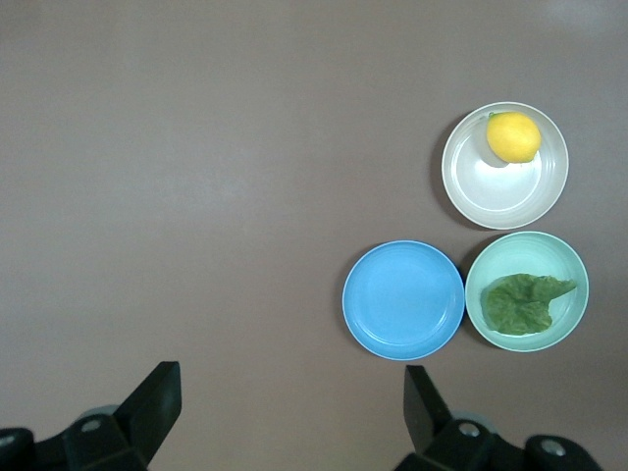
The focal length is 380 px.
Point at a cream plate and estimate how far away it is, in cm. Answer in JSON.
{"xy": [500, 191], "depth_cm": 61.1}
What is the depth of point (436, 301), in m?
0.630
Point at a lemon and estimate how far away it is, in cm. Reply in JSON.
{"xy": [514, 136], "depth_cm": 56.5}
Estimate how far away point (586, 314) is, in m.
0.629
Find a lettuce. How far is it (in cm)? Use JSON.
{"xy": [523, 304], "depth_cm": 60.8}
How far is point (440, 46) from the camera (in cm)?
60.3
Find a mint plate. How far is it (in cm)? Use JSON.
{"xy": [569, 265], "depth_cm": 61.0}
